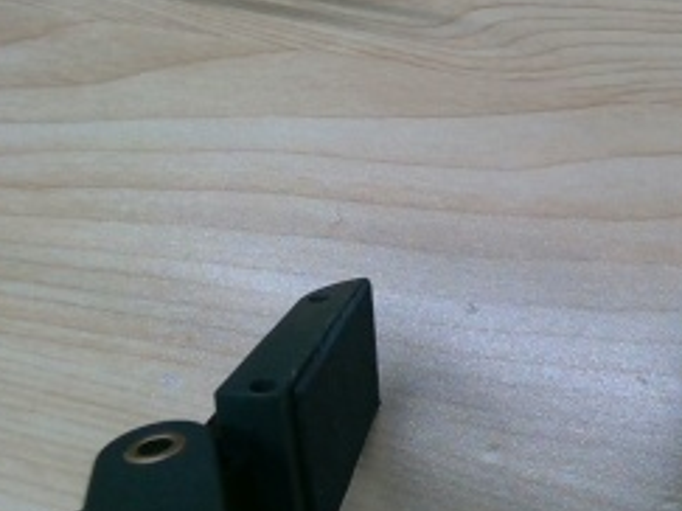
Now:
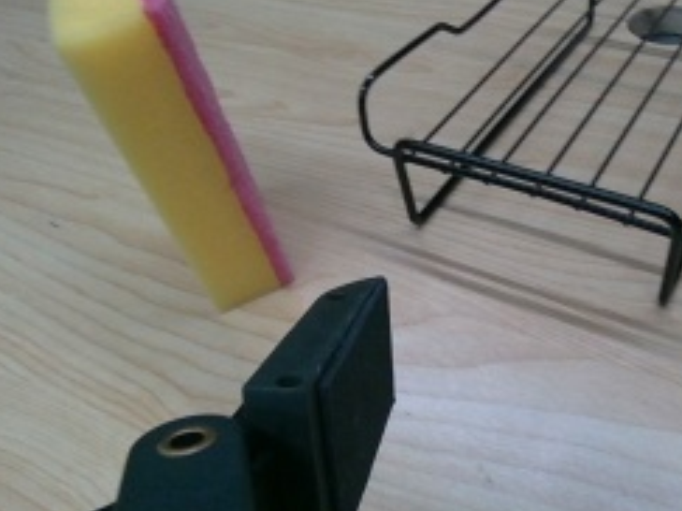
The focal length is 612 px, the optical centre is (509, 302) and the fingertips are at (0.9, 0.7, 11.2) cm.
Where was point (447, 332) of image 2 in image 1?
[84, 43]
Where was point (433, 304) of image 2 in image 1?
[64, 12]
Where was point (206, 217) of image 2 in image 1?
out of view
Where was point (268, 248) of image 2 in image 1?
out of view
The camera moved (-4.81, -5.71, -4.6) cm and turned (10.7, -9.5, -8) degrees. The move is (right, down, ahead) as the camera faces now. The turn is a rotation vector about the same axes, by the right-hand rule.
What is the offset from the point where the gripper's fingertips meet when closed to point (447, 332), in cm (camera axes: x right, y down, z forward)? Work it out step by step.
In image 1: (84, 43)
Lens distortion: small
Corrected for the turn = (84, 43) rotated by (-10.7, 9.5, 8) degrees = (266, 144)
Shift in y = 144 - 332 = -188 px
Pixels from centre = 144 - 302 = -158 px
Depth = (focal length * move down - pixels from centre * move ahead) / shift = (612 * (-5.71) - (-158) * (-4.6)) / (-188) = (-3494.52 - 726.8) / (-188) = -4221.32 / (-188) = 22.5 cm
Right of the camera = (x - centre x) * depth / focal length = (447 - 509) * 22.5 / 612 = -2.3 cm
Down from the camera = (y - centre y) * depth / focal length = (332 - 302) * 22.5 / 612 = 1.1 cm
Offset = (right, down, depth) - fingertips = (-2.3, 1.1, 22.5) - (0.9, 0.7, 11.2) = (-3.2, 0.4, 11.3) cm
Would closing now pinch that exact spot? no
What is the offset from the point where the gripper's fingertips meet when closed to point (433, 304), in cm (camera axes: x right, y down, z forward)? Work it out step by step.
In image 1: (64, 12)
Lens distortion: small
Corrected for the turn = (64, 12) rotated by (-10.7, 9.5, 8) degrees = (256, 118)
Shift in y = 118 - 304 = -186 px
Pixels from centre = 118 - 302 = -184 px
Depth = (focal length * move down - pixels from centre * move ahead) / shift = (612 * (-5.71) - (-184) * (-4.6)) / (-186) = (-3494.52 - 846.4) / (-186) = -4340.92 / (-186) = 23.3 cm
Right of the camera = (x - centre x) * depth / focal length = (433 - 509) * 23.3 / 612 = -2.9 cm
Down from the camera = (y - centre y) * depth / focal length = (304 - 302) * 23.3 / 612 = 0.1 cm
Offset = (right, down, depth) - fingertips = (-2.9, 0.1, 23.3) - (0.9, 0.7, 11.2) = (-3.8, -0.6, 12.1) cm
Would closing now pinch that exact spot? no
